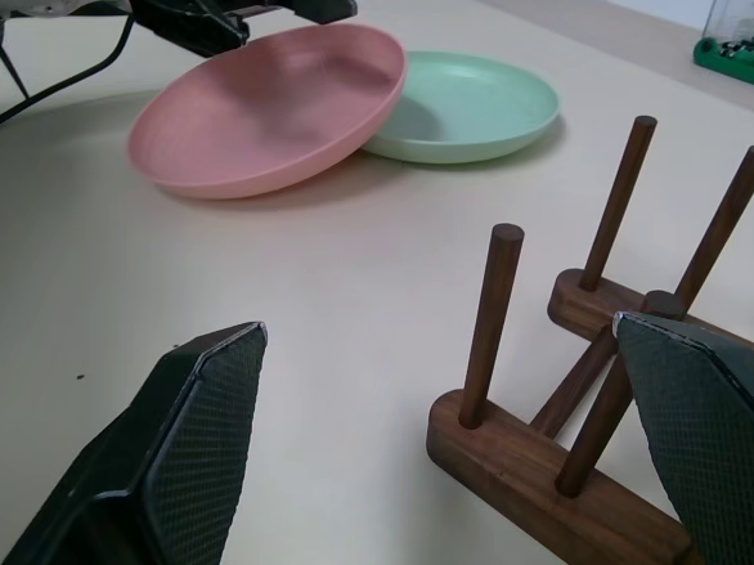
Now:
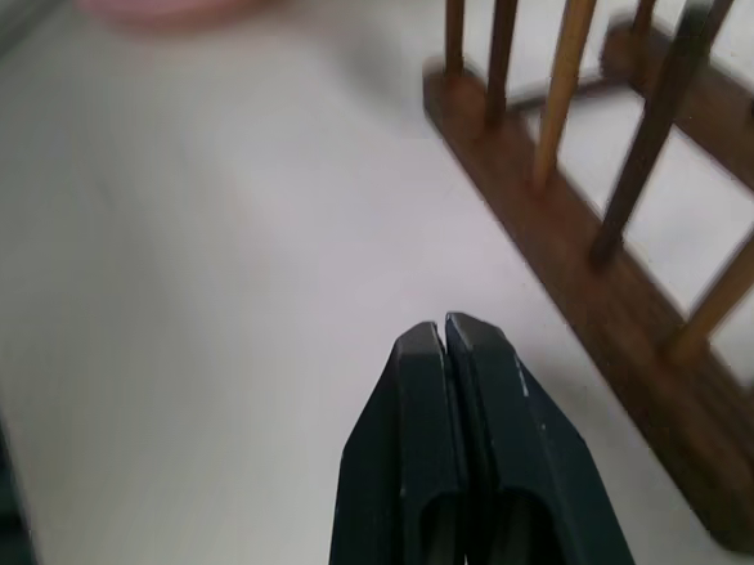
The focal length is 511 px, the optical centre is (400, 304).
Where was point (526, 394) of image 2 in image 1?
on the gripper
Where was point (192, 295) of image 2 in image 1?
hidden
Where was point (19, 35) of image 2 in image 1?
[81, 188]
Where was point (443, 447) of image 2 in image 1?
on the gripper
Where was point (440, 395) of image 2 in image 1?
on the gripper
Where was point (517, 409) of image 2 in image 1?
on the gripper
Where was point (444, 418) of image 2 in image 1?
on the gripper
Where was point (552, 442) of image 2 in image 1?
on the gripper
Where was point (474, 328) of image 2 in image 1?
on the gripper
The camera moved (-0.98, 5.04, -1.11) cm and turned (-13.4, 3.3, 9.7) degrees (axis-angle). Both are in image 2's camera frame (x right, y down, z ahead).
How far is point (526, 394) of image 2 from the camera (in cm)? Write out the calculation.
In image 1: it moves with the camera, so can't triangulate
Depth by eye ≈ 7.0 cm
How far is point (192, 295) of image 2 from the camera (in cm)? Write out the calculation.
In image 1: hidden, so can't triangulate
Depth by eye ≈ 18.2 cm
